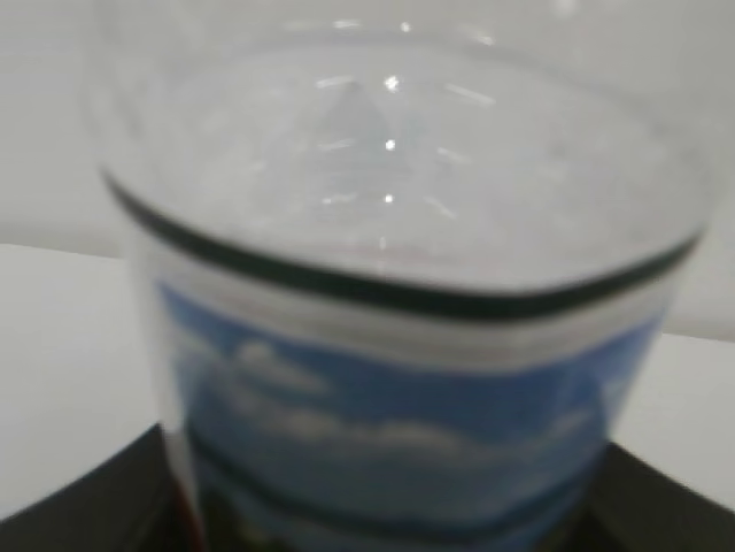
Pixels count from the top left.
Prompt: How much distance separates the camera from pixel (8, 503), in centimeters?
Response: around 19.7 cm

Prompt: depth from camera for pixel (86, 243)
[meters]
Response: around 0.327 m

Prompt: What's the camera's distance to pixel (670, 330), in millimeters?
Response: around 298 mm

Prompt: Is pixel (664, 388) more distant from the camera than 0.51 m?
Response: nope

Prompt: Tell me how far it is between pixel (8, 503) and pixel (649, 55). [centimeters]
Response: around 29.4 cm

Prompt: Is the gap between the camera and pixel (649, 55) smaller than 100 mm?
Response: nope

